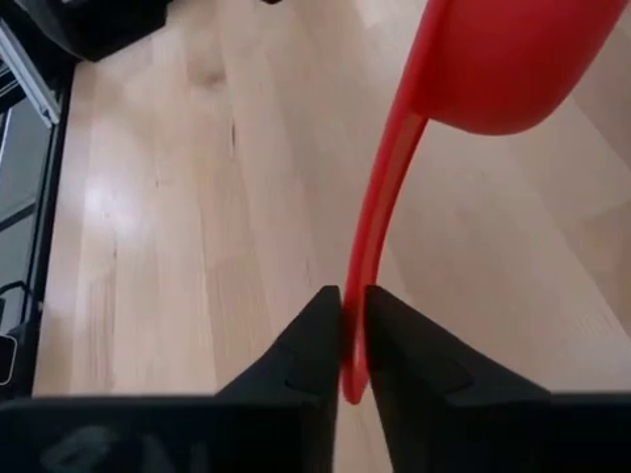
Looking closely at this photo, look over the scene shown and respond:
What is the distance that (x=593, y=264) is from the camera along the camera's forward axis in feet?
0.738

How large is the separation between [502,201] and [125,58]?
498 millimetres

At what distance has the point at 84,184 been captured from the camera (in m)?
0.467

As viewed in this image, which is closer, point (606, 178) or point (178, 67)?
point (606, 178)

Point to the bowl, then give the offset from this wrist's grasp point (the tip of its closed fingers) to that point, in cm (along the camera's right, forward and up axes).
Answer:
[497,59], offset (2.2, -3.3, 5.0)

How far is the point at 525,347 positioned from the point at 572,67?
0.182m

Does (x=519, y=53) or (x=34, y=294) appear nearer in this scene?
(x=519, y=53)

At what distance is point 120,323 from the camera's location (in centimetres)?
35.5

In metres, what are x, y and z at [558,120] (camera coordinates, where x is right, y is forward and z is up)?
(0.153, 0.268, 0.074)

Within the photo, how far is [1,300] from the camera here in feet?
1.320

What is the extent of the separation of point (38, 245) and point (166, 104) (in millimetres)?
203

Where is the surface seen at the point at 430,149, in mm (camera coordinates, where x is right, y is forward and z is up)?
(81, 298, 61)

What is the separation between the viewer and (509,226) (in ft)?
0.829

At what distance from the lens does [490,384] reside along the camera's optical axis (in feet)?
0.197

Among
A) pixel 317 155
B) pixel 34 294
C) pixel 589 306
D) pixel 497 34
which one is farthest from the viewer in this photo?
pixel 34 294

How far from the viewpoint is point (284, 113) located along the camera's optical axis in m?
0.377

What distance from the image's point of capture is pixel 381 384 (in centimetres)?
9.3

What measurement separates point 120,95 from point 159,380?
36.1 centimetres
